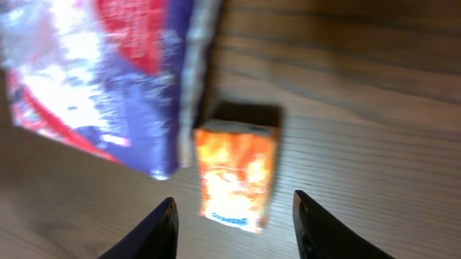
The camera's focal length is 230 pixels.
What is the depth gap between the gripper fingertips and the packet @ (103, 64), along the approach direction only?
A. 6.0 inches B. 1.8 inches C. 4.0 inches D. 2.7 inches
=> B
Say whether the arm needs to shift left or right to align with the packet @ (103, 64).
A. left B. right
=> A
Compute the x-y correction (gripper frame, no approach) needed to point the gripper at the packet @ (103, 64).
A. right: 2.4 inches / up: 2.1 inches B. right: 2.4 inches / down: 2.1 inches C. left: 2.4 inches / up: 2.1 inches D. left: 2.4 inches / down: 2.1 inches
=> C
